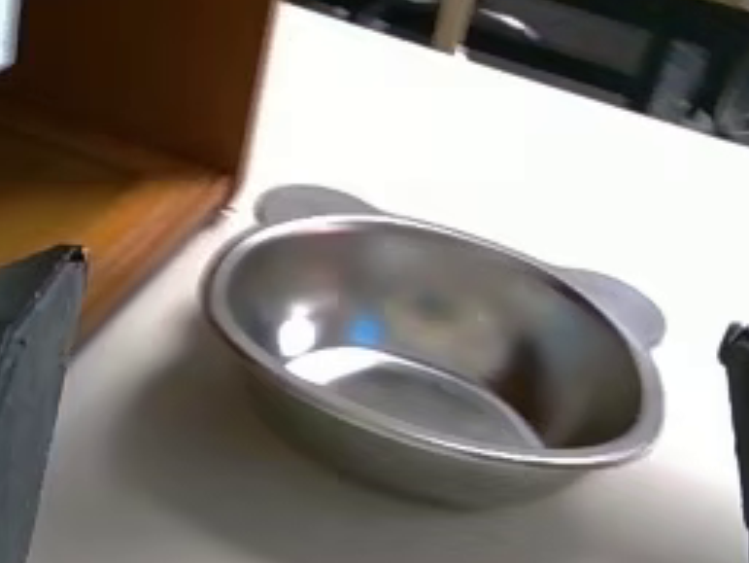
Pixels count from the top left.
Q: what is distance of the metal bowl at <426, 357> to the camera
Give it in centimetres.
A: Looks like 41.2 cm.
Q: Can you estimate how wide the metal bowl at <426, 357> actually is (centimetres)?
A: Somewhere near 13.9 cm.
